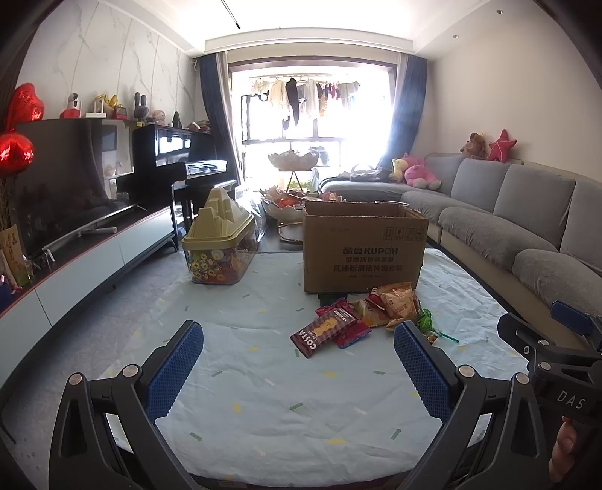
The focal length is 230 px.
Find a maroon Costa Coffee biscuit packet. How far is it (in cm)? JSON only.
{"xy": [335, 320], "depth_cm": 32.0}
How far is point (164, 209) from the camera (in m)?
1.545
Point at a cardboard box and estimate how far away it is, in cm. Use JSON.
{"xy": [358, 247], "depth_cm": 39.1}
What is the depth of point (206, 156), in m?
2.531
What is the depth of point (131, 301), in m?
1.084
